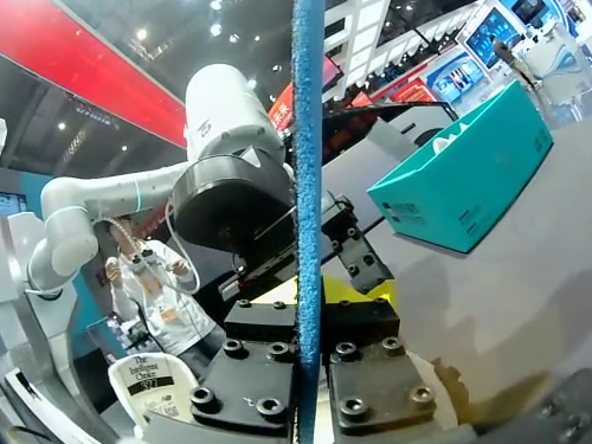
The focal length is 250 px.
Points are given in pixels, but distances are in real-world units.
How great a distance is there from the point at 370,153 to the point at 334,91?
5302mm

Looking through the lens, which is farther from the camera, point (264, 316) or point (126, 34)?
point (126, 34)

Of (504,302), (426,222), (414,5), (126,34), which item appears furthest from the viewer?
(414,5)

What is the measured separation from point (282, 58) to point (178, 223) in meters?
7.057

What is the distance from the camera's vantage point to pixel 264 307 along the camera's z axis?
8.9cm

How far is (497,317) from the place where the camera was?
15.8 cm

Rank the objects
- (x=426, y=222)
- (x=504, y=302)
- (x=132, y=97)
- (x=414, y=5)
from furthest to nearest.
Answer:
(x=414, y=5) > (x=132, y=97) > (x=426, y=222) > (x=504, y=302)

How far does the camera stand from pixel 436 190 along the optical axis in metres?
0.289

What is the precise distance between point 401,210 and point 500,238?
0.219 m

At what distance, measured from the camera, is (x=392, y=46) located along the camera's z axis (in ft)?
19.089

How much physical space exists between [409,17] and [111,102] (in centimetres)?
841.4

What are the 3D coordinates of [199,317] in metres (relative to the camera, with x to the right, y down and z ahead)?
(-0.566, 0.576, 1.329)

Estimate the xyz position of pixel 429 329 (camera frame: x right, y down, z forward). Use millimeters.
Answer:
(139, 122, 226)

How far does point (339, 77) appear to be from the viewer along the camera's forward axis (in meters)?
6.461

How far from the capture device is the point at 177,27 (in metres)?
3.570

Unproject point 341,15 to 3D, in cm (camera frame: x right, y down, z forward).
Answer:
(110.8, -524.5, 476.8)

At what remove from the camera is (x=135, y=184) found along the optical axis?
54.3 cm

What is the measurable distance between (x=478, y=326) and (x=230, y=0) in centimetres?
578.4

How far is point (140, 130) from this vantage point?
499.1cm

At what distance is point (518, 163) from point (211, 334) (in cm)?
151.2

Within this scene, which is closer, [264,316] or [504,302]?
[264,316]

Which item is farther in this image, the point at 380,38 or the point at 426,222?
the point at 380,38

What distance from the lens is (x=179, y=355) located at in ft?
3.935
